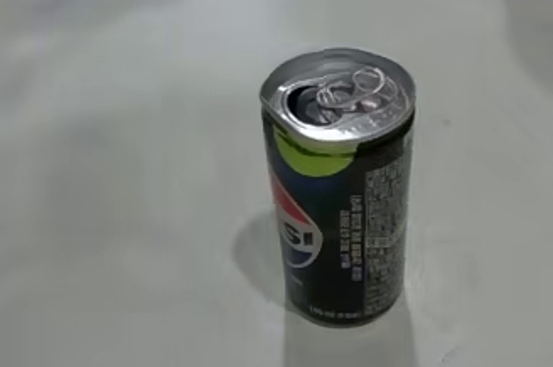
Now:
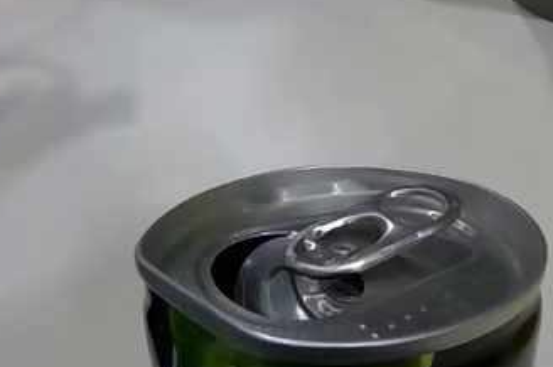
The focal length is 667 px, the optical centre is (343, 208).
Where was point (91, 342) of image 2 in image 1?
[147, 143]
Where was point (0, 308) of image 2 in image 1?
[80, 116]
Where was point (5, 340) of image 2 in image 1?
[85, 135]
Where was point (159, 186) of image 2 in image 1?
[199, 53]
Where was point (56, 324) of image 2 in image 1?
[121, 130]
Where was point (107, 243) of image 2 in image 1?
[159, 85]
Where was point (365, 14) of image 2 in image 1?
out of view
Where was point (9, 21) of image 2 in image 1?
out of view
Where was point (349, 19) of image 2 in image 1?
out of view
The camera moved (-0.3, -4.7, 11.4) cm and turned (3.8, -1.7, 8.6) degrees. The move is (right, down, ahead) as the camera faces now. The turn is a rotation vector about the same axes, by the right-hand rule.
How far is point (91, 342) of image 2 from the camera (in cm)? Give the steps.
Same point in image 1: (147, 143)
Lens distortion: small
Corrected for the turn = (147, 143) rotated by (-3.8, 1.7, -8.6) degrees = (165, 216)
Shift in y = 216 - 342 = -126 px
Pixels from centre = 216 - 208 = 8 px
Depth = (focal length × move down - pixels from centre × move ahead) / shift = (667 × (-4.7) - 8 × 11.4) / (-126) = (-3134.9 - 91.2) / (-126) = -3226.1 / (-126) = 25.6 cm
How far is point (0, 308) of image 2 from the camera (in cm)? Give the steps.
Same point in image 1: (80, 116)
Lens distortion: small
Corrected for the turn = (80, 116) rotated by (-3.8, 1.7, -8.6) degrees = (96, 199)
Shift in y = 199 - 308 = -109 px
Pixels from centre = 199 - 208 = -9 px
Depth = (focal length × move down - pixels from centre × move ahead) / shift = (667 × (-4.7) - (-9) × 11.4) / (-109) = (-3134.9 - (-102.6)) / (-109) = -3032.3 / (-109) = 27.8 cm
